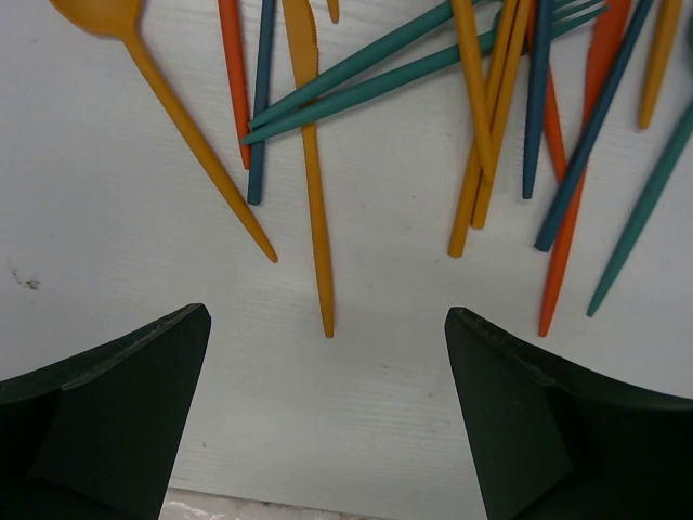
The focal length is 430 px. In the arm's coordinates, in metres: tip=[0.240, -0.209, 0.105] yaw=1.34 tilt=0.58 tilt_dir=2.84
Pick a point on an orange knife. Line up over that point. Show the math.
Orange knife: at (313, 173)
Where the gripper would land: (325, 250)
Gap right in the image ~ -0.006 m
Gap up in the image ~ 0.041 m
Image right, in the arm's axes = (cos(yaw), sin(yaw)) = (cos(1.34), sin(1.34)) = (0.229, 0.973)
Image up, in the arm's axes = (-sin(yaw), cos(yaw)) = (-0.973, 0.229)
Move = gap right * image right + gap up * image up = -0.006 * (0.229, 0.973) + 0.041 * (-0.973, 0.229) = (-0.041, 0.004) m
Target = tip + move = (0.240, -0.209) + (-0.041, 0.004) = (0.199, -0.205) m
Distance to move = sqrt((-0.041)**2 + 0.004**2) = 0.041 m
Already lined up (within 0.02 m)? 0.041 >= 0.02, so no
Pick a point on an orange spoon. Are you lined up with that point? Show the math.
Orange spoon: at (162, 87)
Where the gripper would land: (325, 250)
Gap right in the image ~ -0.078 m
Gap up in the image ~ 0.082 m
Image right, in the arm's axes = (cos(yaw), sin(yaw)) = (cos(1.34), sin(1.34)) = (0.229, 0.973)
Image up, in the arm's axes = (-sin(yaw), cos(yaw)) = (-0.973, 0.229)
Move = gap right * image right + gap up * image up = -0.078 * (0.229, 0.973) + 0.082 * (-0.973, 0.229) = (-0.098, -0.057) m
Target = tip + move = (0.240, -0.209) + (-0.098, -0.057) = (0.142, -0.266) m
Distance to move = sqrt((-0.098)**2 + (-0.057)**2) = 0.113 m
Lined up (within 0.02 m)? 0.113 >= 0.02, so no
